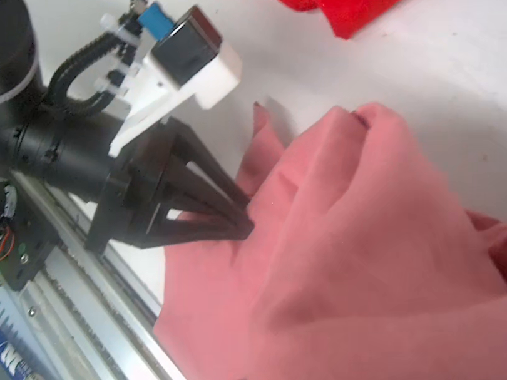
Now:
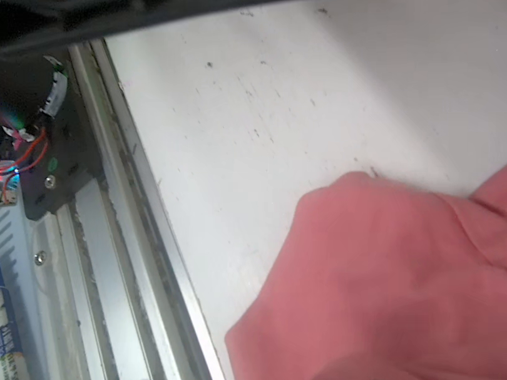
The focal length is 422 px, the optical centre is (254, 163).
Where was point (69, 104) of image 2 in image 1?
[22, 204]
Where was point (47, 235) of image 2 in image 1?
[32, 295]
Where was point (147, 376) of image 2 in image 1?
[131, 346]
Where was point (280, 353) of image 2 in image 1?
[192, 282]
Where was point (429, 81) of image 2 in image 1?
[233, 117]
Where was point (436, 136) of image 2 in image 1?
[242, 144]
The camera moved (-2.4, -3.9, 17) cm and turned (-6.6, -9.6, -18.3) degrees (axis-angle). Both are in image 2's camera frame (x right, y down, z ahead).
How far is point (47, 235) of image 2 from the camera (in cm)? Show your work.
Same point in image 1: (32, 295)
Lens distortion: small, but non-square pixels can throw off triangulation
Depth by eye ≈ 30.8 cm
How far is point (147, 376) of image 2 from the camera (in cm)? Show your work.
Same point in image 1: (131, 346)
Lens distortion: small, but non-square pixels can throw off triangulation
Depth by eye ≈ 23.4 cm
